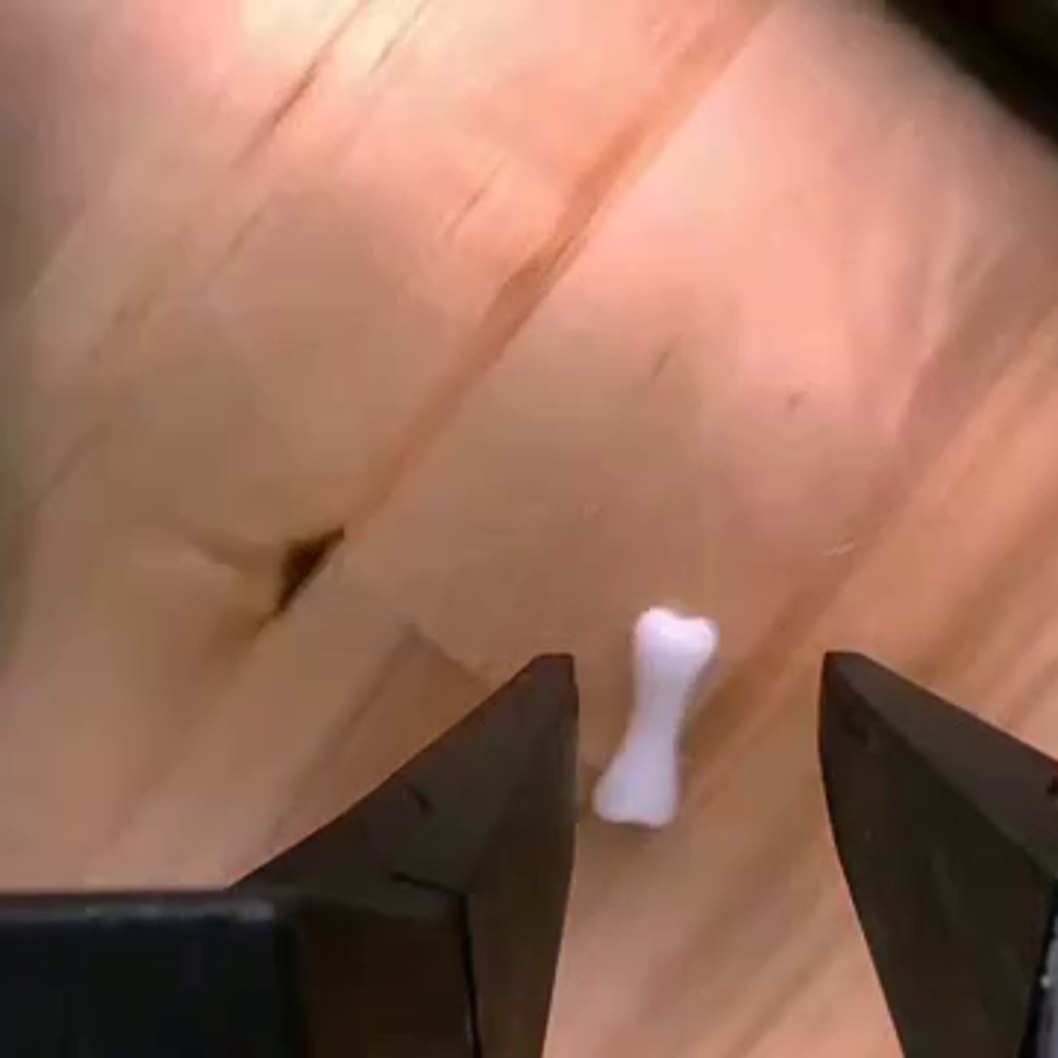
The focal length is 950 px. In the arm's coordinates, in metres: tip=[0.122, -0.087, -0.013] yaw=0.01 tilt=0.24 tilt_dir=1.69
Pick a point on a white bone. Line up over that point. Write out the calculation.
White bone: at (650, 715)
Going straight down, the gripper lands at: (712, 685)
Offset right in the picture ≈ -0.008 m
Offset up in the picture ≈ -0.004 m
Picture right, in the arm's axes = (cos(yaw), sin(yaw)) = (cos(0.01), sin(0.01)) = (1.000, 0.010)
Picture up, in the arm's axes = (-sin(yaw), cos(yaw)) = (-0.010, 1.000)
Move = offset right × picture right + offset up × picture up = -0.008 × (1.000, 0.010) + (-0.004) × (-0.010, 1.000) = (-0.008, -0.004) m
New position = tip + move = (0.122, -0.087) + (-0.008, -0.004) = (0.114, -0.091) m
Distance to move = √((-0.008)² + (-0.004)²) = 0.009 m
Lined up before the move (within 0.02 m)? 0.009 < 0.02, so yes
